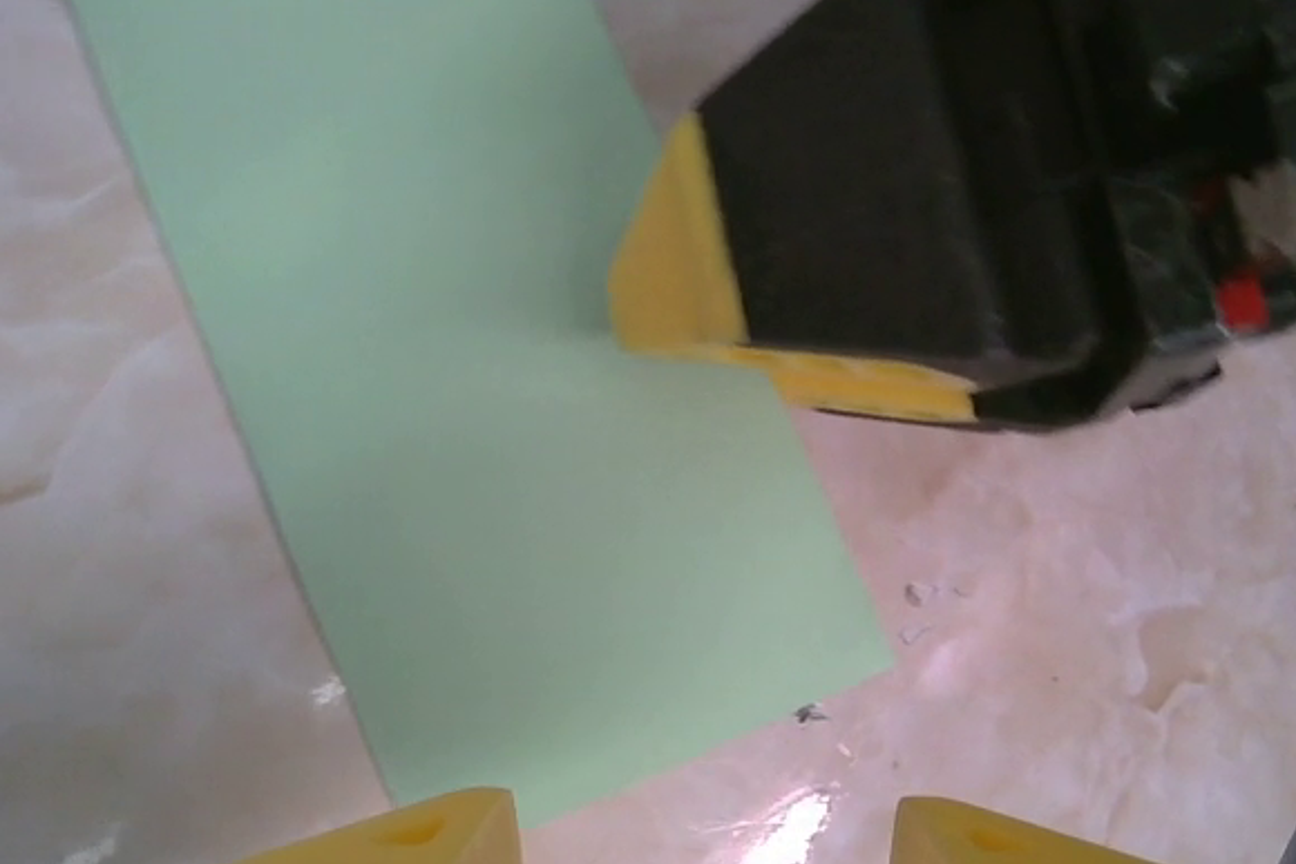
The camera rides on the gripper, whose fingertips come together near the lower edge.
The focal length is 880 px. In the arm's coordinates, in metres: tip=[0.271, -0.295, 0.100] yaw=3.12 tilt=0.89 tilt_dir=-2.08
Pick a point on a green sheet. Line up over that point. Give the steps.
Green sheet: at (564, 545)
Going straight down, the gripper lands at: (479, 811)
Gap right in the picture ≈ 0.013 m
Gap up in the picture ≈ 0.053 m
Picture right, in the arm's axes = (cos(yaw), sin(yaw)) = (cos(3.12), sin(3.12)) = (-1.000, 0.022)
Picture up, in the arm's axes = (-sin(yaw), cos(yaw)) = (-0.022, -1.000)
Move = gap right × picture right + gap up × picture up = 0.013 × (-1.000, 0.022) + 0.053 × (-0.022, -1.000) = (-0.014, -0.053) m
Target = tip + move = (0.271, -0.295) + (-0.014, -0.053) = (0.257, -0.348) m
Length of the move = √((-0.014)² + (-0.053)²) = 0.055 m
Lined up already (within 0.02 m)? 0.055 ≥ 0.02, so no
